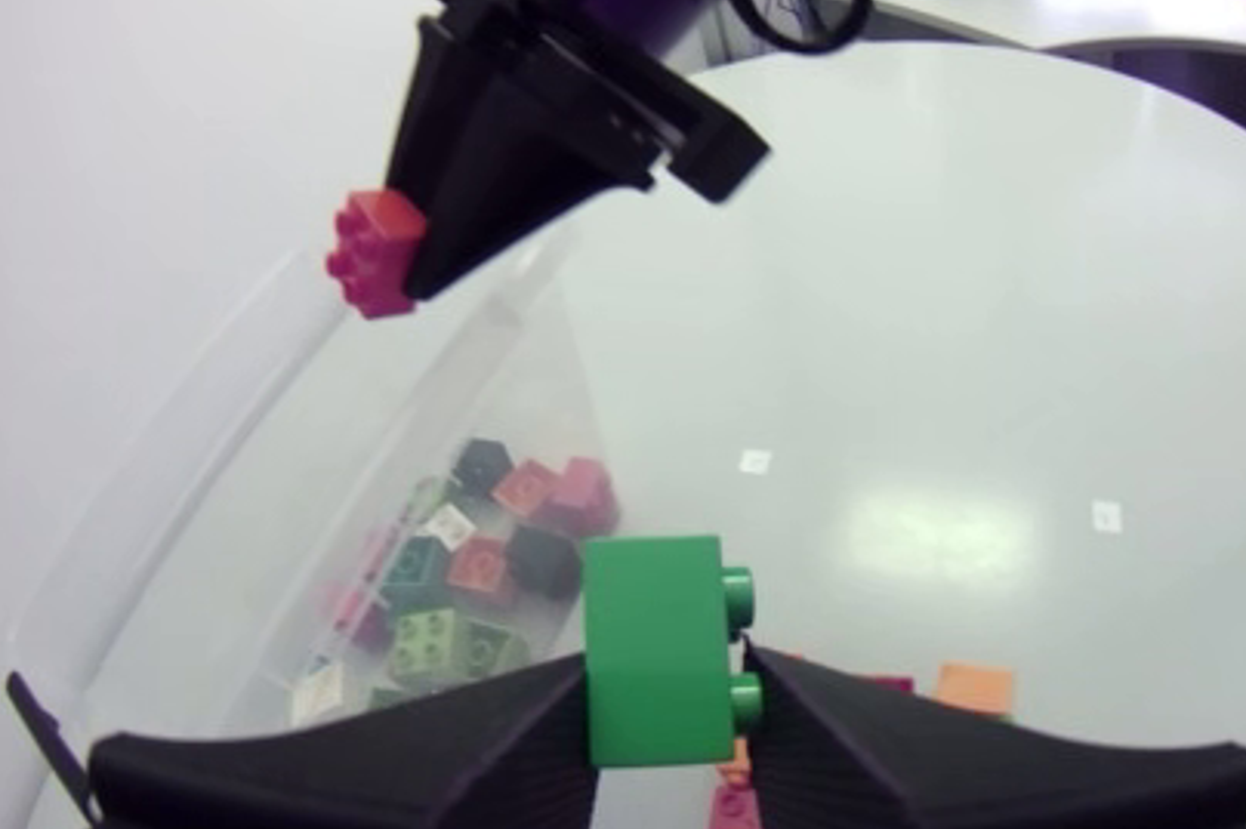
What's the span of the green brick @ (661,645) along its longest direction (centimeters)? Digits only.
3.0
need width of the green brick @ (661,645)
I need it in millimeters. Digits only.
19
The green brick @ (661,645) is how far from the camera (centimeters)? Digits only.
8.8
